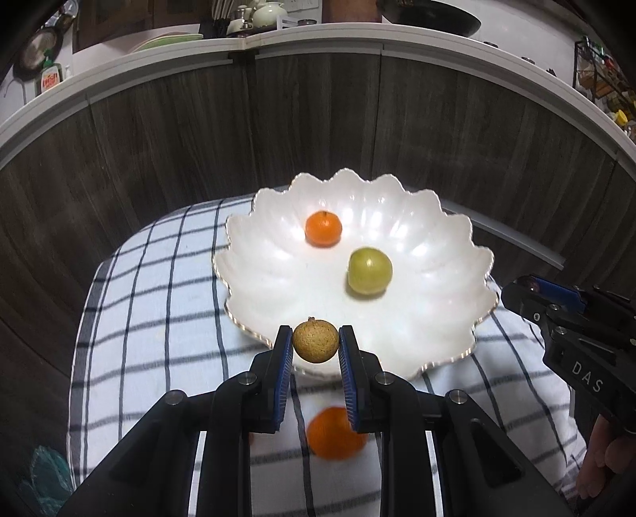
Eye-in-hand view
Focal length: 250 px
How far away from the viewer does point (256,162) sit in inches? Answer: 28.3
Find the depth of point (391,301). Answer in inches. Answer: 9.8
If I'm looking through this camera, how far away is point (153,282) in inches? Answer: 10.6
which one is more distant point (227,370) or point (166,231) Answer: point (166,231)
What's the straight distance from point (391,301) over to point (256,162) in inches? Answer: 26.0
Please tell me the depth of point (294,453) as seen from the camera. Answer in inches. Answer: 6.0
